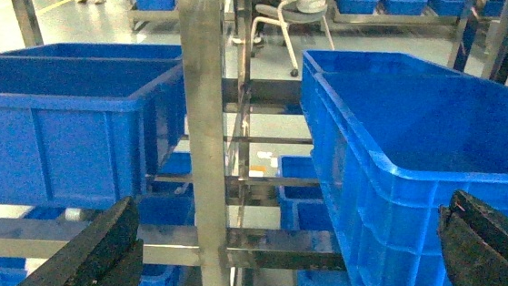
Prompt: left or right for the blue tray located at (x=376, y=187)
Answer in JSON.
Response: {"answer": "right"}

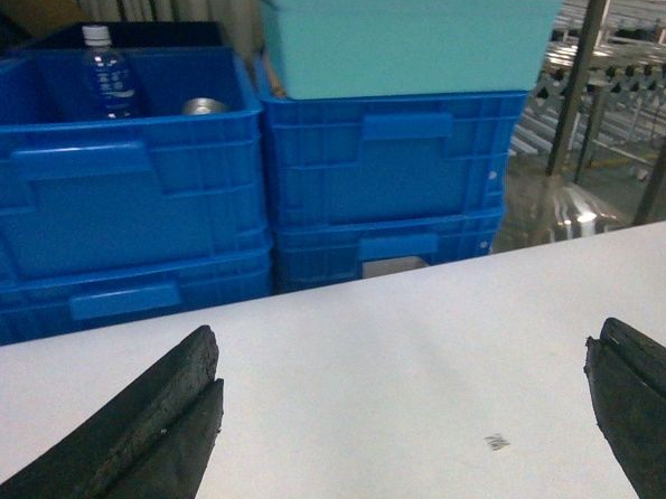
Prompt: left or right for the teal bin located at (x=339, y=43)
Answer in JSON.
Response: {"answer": "left"}

